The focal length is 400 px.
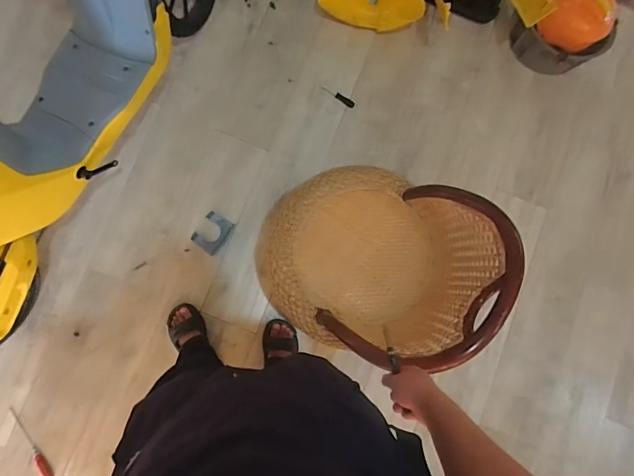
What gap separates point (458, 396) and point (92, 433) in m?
1.19

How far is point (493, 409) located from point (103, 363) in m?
1.37

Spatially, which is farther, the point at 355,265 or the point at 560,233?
the point at 560,233

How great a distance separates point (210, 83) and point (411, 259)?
2.954 ft

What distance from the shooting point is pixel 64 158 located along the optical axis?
97.0 centimetres

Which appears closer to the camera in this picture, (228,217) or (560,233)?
(228,217)

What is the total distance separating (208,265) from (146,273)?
205 mm

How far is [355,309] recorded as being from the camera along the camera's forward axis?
40.86 inches

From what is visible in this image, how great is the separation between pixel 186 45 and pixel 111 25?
0.39 m

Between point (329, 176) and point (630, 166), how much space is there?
1.18 m

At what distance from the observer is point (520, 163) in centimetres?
148.4

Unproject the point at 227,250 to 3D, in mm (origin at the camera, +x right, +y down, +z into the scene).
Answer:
(-303, 42, 1316)

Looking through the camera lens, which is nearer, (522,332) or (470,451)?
(470,451)

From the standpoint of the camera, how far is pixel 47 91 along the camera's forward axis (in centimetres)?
103.8

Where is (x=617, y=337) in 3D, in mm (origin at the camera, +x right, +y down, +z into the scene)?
(1051, 350, 1532)

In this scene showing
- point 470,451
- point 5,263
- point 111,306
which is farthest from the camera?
point 111,306

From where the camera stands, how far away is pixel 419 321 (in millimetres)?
993

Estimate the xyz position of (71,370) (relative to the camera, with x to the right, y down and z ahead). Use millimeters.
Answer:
(-773, 415, 1181)

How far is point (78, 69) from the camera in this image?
1.05 meters

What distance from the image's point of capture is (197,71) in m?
1.34

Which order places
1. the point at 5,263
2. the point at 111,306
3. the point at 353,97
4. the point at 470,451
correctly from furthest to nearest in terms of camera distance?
the point at 353,97
the point at 111,306
the point at 5,263
the point at 470,451

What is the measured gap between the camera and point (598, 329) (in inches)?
59.92

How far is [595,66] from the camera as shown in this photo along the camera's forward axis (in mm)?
1548
